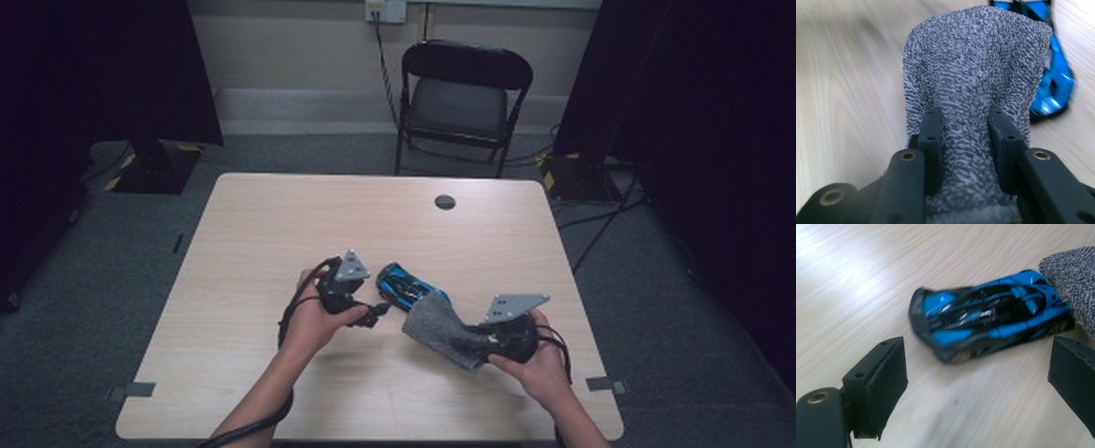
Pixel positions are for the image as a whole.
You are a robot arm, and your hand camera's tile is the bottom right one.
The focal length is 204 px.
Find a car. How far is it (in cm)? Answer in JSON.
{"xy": [990, 319], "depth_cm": 16.4}
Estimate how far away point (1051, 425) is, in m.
0.147
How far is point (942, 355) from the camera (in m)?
0.150
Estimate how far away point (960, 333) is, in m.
0.158
